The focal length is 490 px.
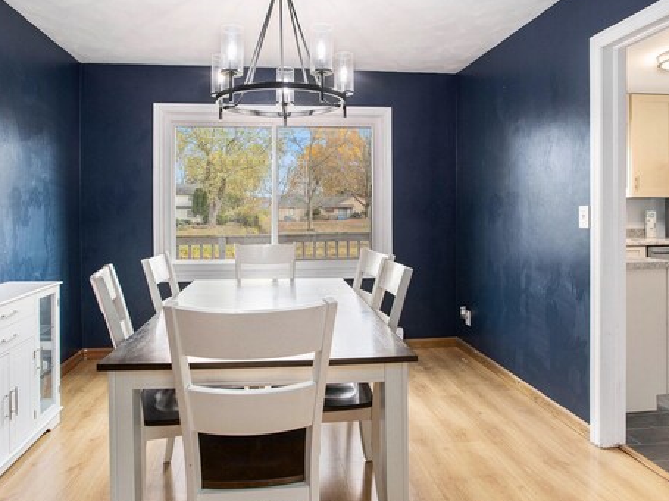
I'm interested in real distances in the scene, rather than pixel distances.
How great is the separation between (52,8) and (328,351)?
9.15ft

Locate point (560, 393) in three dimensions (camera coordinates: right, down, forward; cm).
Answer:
(131, 82, 297)

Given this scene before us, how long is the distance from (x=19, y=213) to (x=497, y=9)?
315cm

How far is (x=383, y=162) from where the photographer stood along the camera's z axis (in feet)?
14.1

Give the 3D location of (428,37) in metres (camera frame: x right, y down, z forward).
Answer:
(0.65, -1.48, 3.39)

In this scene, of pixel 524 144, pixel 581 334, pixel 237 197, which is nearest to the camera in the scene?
pixel 581 334

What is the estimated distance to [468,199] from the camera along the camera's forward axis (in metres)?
4.17

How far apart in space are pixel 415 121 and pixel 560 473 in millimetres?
2925

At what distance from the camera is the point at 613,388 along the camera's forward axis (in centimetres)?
260

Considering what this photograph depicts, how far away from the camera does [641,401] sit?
3.01m

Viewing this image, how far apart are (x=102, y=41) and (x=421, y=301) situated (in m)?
3.24

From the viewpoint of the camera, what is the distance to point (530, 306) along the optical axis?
10.8 ft

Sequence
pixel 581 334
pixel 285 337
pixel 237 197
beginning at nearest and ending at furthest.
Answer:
pixel 285 337 → pixel 581 334 → pixel 237 197

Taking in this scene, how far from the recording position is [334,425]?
109 inches

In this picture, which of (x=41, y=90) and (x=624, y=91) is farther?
(x=41, y=90)

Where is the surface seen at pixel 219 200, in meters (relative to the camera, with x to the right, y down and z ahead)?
(-0.98, -0.43, 4.15)

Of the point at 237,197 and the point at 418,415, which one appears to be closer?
the point at 418,415

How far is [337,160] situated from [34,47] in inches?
93.7

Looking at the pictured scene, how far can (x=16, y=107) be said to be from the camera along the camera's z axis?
2852 millimetres

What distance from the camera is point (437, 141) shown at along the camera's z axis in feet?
14.3

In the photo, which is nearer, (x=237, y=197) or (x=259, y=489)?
(x=259, y=489)

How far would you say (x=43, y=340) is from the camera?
8.52 ft

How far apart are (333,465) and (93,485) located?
1.06 m
